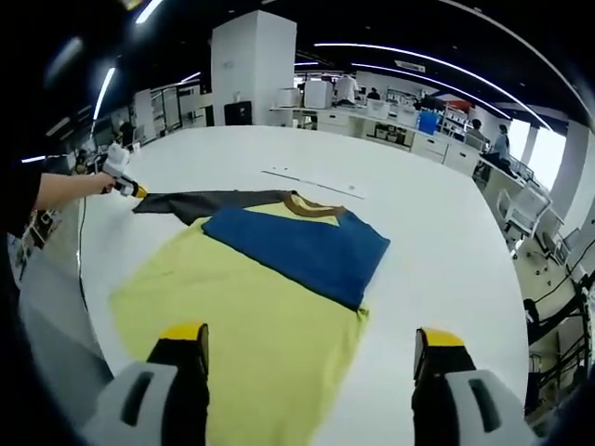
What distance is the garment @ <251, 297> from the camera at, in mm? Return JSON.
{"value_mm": 237}
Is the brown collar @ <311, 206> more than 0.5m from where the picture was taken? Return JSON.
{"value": false}
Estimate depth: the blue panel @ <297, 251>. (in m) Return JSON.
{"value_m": 0.295}
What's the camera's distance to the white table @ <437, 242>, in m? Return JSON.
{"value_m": 0.332}
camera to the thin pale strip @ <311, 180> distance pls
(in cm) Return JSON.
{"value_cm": 48.7}
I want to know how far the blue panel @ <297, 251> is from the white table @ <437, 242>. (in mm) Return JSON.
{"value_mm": 277}
